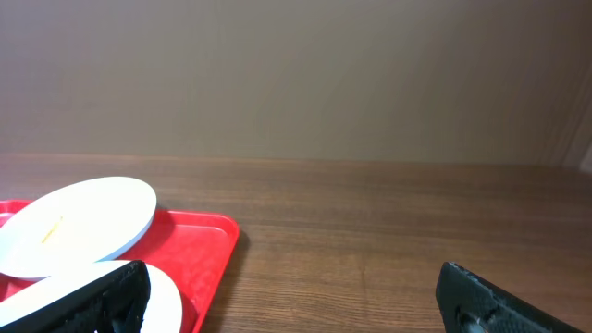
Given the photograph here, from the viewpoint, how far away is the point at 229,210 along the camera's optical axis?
458mm

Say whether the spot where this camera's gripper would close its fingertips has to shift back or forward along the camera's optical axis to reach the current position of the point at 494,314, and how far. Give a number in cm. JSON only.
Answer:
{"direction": "back", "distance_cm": 2.6}

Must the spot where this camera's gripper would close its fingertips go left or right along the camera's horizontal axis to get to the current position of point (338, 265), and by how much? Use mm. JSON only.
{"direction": "right", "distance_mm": 53}

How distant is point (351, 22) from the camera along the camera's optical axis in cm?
51.3

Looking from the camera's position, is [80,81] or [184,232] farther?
[80,81]

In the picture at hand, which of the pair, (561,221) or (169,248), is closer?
(169,248)

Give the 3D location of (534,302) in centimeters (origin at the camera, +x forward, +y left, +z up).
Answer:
(30.6, -24.8, -14.2)

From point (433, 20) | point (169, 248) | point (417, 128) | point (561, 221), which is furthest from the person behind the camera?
point (417, 128)

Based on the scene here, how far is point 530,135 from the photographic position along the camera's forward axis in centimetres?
57.9

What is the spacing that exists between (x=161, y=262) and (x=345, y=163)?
1.277 ft

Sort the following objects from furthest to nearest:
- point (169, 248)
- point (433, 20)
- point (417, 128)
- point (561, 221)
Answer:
1. point (417, 128)
2. point (433, 20)
3. point (561, 221)
4. point (169, 248)

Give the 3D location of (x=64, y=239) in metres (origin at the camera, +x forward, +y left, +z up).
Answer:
(0.382, 0.295, -0.095)

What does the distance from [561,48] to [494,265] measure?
416mm

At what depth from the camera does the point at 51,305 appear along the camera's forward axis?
0.210 ft

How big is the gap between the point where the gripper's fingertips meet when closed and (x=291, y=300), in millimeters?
238

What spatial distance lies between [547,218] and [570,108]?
10.11 inches

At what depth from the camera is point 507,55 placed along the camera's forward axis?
520 mm

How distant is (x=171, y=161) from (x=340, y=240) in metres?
0.406

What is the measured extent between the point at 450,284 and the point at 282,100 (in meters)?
0.526

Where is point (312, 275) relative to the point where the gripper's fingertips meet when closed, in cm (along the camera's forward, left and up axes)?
(24.6, -2.2, -9.0)

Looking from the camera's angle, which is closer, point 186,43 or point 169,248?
point 169,248

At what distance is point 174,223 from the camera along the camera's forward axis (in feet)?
1.379

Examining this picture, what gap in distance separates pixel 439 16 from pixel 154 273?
0.565 metres

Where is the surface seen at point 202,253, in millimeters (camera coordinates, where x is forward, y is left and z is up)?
(367, 112, -109)

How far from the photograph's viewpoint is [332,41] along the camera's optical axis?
52.9cm

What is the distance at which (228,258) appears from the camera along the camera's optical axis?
349 millimetres

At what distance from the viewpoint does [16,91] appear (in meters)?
0.614
